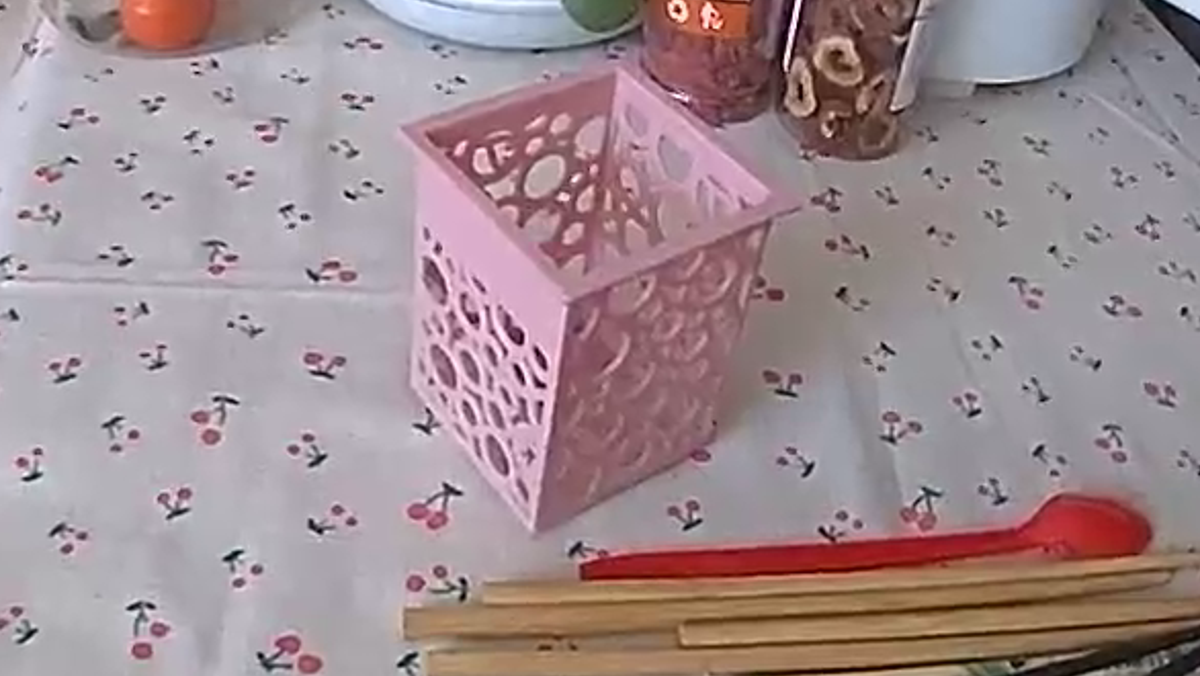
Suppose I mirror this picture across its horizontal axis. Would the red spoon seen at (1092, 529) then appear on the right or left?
Right
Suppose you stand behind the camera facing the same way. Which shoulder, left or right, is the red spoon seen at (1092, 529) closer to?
Right
